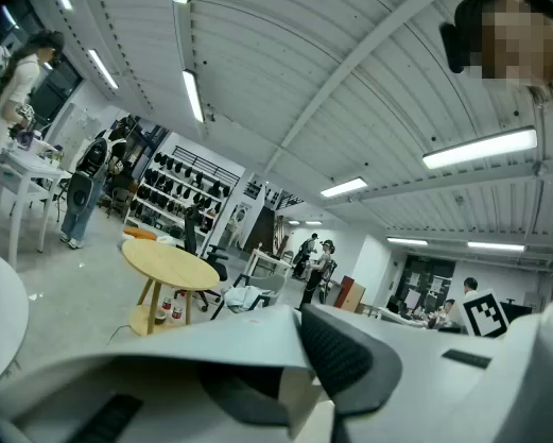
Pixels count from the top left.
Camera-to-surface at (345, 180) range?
10.4 ft
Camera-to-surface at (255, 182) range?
23.5 ft
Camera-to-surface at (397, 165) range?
6.6 ft
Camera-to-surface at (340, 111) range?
5.7 ft
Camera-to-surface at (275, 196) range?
22.3 ft
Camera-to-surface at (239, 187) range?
13.9 ft
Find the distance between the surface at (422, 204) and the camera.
7.9 ft
